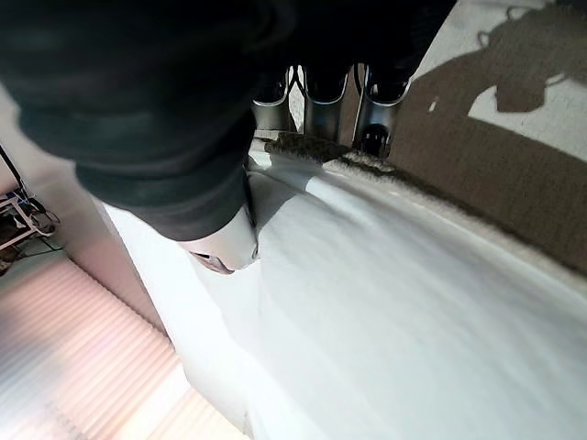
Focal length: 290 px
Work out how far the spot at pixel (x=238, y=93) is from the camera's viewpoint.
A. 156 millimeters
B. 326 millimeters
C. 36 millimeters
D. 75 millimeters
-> D. 75 millimeters
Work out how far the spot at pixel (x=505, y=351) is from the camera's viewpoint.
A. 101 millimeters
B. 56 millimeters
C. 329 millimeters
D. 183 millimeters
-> A. 101 millimeters
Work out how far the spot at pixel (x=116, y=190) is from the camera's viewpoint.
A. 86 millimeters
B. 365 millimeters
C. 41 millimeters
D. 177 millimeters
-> A. 86 millimeters
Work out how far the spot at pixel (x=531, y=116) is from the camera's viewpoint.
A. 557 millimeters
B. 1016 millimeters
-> A. 557 millimeters
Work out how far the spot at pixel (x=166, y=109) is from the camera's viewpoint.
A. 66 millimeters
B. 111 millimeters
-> A. 66 millimeters
